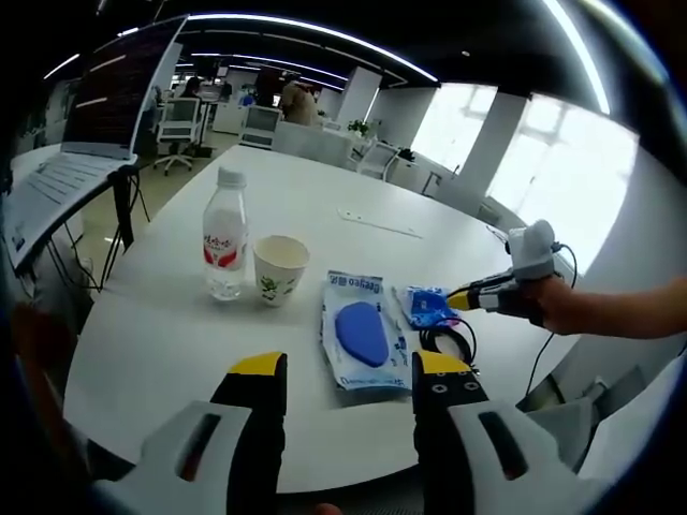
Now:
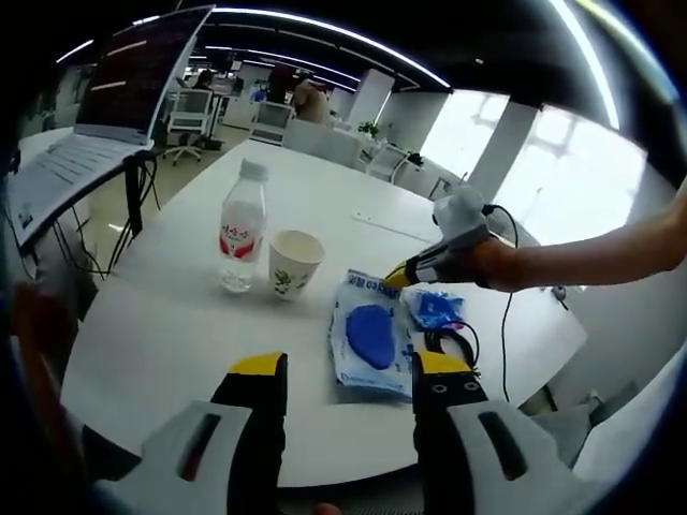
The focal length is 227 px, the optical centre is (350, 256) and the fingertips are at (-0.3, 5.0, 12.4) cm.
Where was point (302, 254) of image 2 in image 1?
[285, 260]
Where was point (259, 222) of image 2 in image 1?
[239, 230]
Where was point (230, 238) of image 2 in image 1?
[212, 248]
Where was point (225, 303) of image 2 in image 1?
[215, 312]
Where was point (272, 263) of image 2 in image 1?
[257, 270]
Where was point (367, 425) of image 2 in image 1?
[364, 425]
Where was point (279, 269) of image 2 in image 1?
[264, 276]
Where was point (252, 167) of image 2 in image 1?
[229, 176]
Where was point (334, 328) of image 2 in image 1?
[325, 333]
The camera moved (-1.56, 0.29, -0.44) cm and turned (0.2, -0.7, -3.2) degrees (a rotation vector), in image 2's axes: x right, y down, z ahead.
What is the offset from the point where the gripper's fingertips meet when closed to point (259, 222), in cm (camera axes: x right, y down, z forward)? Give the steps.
In image 1: (239, 230)
Lens distortion: too large to triangulate
Depth ≈ 23.2 cm
Right of the camera ≈ -9.9 cm
Down from the camera ≈ -3.7 cm
From the fingertips = (right, down, depth) − fingertips = (-9.9, -3.7, 23.2) − (-0.3, 5.0, 12.4) = (-9.6, -8.7, 10.8) cm
Between the fingers? no
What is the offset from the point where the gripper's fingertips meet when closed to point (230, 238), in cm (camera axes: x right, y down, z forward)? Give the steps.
In image 1: (212, 248)
Lens distortion: too large to triangulate
Depth ≈ 22.7 cm
Right of the camera ≈ -13.3 cm
Down from the camera ≈ -2.0 cm
From the fingertips = (right, down, depth) − fingertips = (-13.3, -2.0, 22.7) − (-0.3, 5.0, 12.4) = (-13.0, -7.0, 10.3) cm
Between the fingers? no
